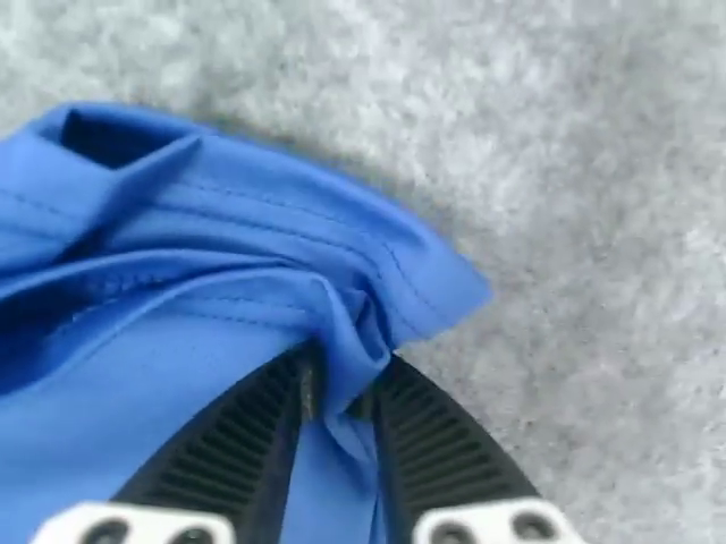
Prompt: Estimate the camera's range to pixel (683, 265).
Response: 12.7cm

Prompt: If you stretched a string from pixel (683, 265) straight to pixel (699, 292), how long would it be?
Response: 1.0cm

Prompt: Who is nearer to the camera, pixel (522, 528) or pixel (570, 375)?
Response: Pixel (522, 528)

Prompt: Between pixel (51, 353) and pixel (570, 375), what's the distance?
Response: 11.8cm

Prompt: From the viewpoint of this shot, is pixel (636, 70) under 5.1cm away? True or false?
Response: False

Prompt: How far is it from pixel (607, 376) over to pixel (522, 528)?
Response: 7.1cm

